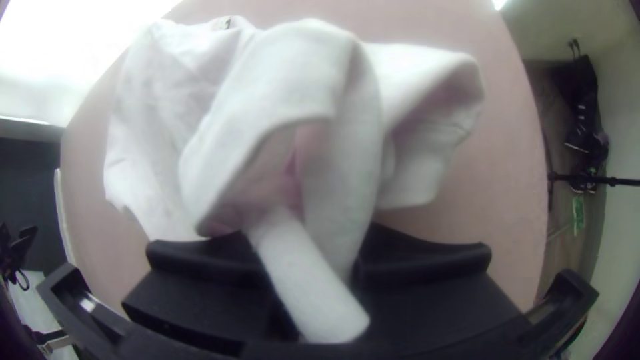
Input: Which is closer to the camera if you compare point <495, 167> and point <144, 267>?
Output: Point <495, 167>
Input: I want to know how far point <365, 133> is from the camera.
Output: 6.3 centimeters
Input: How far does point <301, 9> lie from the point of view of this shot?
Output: 15.4 centimeters
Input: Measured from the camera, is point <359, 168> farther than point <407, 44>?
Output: No
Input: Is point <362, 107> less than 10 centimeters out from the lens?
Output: Yes
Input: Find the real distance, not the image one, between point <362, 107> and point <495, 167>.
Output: 11.3 centimeters
